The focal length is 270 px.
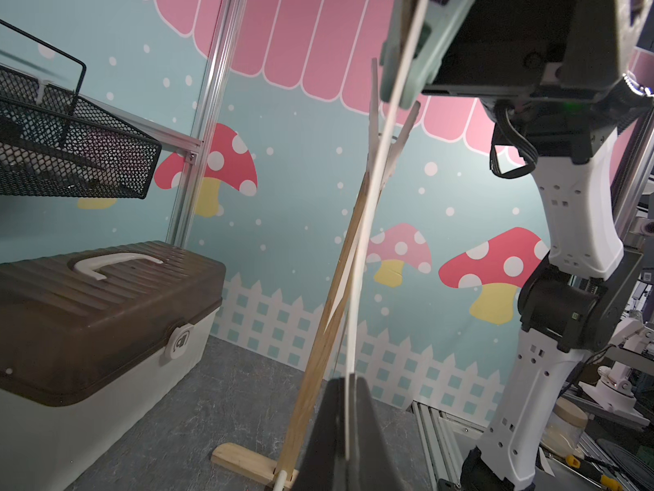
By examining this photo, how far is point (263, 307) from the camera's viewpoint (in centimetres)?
76.6

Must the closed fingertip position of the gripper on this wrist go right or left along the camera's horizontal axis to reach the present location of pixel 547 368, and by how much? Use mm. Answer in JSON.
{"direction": "right", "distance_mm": 287}

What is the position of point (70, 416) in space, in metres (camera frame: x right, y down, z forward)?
(-0.273, 0.171, 0.315)

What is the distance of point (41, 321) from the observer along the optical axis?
0.997ft

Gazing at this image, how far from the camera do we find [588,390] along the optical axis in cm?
104.6

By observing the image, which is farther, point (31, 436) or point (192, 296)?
point (192, 296)

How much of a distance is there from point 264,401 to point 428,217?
534 mm

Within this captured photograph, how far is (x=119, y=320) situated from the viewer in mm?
346

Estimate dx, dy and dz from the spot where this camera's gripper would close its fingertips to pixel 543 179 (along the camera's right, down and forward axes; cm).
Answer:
(24.2, -11.8, 20.0)

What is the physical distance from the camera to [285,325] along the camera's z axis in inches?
30.00

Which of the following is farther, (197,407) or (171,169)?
(171,169)

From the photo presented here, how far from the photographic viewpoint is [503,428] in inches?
15.29

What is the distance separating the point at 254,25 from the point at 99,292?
2.138 feet

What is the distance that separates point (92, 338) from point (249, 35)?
689 mm

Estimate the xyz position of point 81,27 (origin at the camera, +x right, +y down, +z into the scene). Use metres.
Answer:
(-0.368, -0.307, 0.427)

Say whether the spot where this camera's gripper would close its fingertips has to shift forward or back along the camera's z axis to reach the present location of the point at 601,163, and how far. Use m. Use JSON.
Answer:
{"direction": "forward", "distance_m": 0.158}

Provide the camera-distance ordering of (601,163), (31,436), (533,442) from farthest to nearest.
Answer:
1. (533,442)
2. (31,436)
3. (601,163)

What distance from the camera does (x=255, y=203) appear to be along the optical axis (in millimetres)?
732

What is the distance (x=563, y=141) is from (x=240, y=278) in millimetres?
717

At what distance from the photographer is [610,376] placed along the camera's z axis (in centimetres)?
100.4

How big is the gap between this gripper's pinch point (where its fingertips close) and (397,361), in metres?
0.695

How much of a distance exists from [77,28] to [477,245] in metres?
0.834

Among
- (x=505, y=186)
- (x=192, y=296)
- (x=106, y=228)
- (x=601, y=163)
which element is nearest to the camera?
(x=601, y=163)

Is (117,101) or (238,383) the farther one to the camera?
(238,383)

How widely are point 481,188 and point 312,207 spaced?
1.365 feet

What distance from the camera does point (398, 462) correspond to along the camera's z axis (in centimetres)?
53.1

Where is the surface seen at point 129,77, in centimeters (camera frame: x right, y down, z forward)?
(-36.0, -28.9, 51.7)
